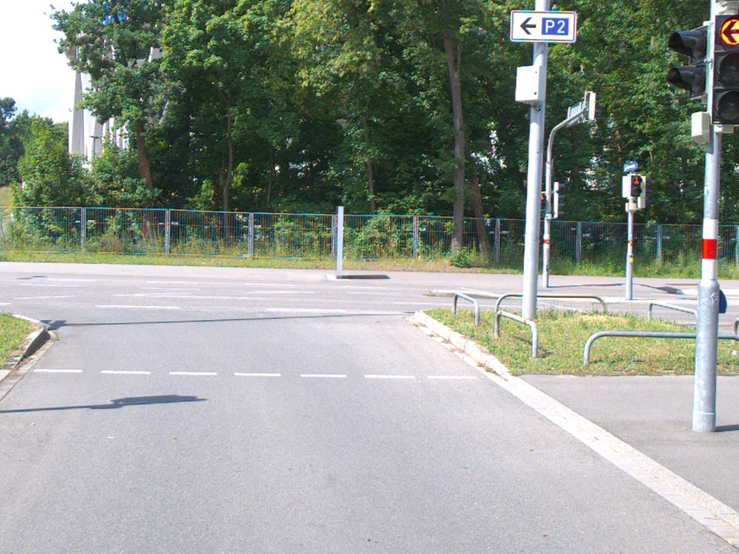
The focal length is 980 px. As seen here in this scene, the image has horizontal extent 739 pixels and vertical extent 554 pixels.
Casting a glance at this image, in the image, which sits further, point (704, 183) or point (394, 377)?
point (704, 183)

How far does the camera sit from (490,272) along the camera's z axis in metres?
38.6

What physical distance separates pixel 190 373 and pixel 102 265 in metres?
27.5

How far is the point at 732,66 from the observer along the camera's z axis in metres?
7.50

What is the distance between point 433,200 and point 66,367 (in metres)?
33.6

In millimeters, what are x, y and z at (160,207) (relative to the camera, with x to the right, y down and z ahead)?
(-9613, -3041, 44690)

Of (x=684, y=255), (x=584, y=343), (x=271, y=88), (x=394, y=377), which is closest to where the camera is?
(x=394, y=377)

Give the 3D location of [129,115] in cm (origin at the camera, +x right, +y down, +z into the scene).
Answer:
(-994, -638, 3995)

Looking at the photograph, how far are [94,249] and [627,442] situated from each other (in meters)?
35.8

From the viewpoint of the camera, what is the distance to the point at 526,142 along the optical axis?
42.2 metres

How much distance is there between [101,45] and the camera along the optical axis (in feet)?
135

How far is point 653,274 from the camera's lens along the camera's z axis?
39.4 metres

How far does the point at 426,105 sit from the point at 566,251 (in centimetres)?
881

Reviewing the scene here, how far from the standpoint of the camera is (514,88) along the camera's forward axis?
166 ft

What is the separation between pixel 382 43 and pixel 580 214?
37.2ft

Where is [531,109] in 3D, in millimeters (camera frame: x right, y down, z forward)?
(7247, -7133, 43884)

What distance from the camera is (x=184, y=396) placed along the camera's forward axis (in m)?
8.89

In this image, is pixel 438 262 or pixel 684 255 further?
pixel 684 255

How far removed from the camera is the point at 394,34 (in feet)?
139

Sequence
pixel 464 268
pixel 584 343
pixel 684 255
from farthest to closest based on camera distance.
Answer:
1. pixel 684 255
2. pixel 464 268
3. pixel 584 343

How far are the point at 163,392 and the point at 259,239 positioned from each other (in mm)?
33552

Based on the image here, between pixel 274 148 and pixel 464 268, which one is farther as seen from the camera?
pixel 274 148

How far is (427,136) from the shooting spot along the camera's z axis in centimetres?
4440
